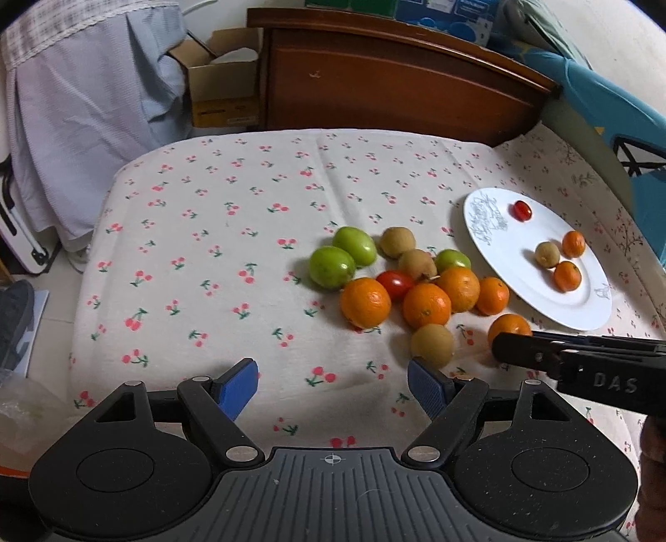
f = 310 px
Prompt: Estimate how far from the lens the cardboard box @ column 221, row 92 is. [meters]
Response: The camera is 0.448 meters from the cardboard box @ column 221, row 92.

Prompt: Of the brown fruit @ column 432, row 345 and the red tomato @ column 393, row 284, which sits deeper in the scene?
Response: The red tomato is more distant.

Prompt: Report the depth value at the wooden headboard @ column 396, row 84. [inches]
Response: Roughly 14.4 inches.

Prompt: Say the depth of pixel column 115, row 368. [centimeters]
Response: Pixel column 115, row 368 sits about 15.5 centimeters away.

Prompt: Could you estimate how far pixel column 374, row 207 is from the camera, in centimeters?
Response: That's 28.4 centimeters.

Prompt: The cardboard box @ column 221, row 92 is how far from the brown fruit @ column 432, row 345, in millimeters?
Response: 535 millimeters or so.

